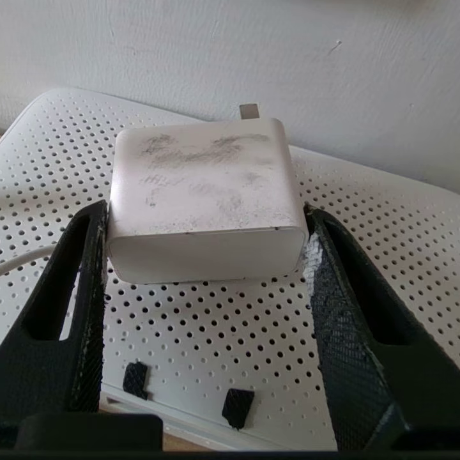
Operator: How wide does the adapter measure?
Robot: approx. 5.7 cm
Operator: Quick check: how far is the adapter from the router?
Robot: approx. 4.5 cm
Operator: Estimate depth: the router.
Robot: approx. 13.5 cm
